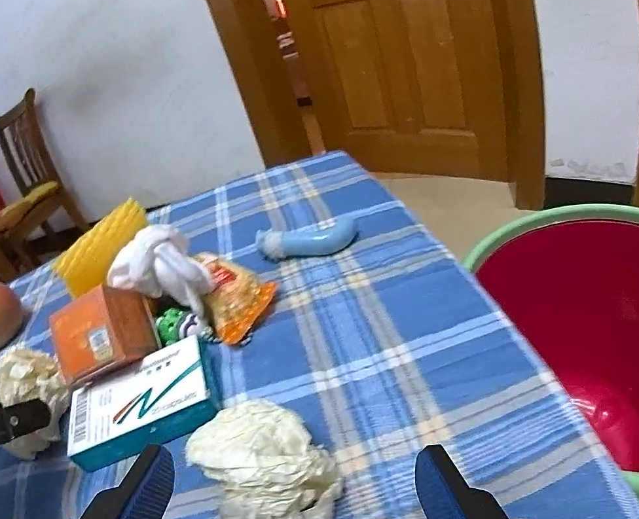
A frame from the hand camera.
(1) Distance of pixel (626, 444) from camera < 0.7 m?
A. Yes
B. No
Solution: A. Yes
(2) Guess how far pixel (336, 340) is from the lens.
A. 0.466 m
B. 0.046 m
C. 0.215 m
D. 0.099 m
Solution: C. 0.215 m
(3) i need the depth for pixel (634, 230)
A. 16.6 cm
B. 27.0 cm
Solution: B. 27.0 cm
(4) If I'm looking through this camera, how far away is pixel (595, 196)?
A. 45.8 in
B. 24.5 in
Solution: A. 45.8 in
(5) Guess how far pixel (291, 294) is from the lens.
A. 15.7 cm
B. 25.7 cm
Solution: B. 25.7 cm
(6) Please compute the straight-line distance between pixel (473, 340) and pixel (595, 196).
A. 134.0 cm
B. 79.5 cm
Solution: A. 134.0 cm
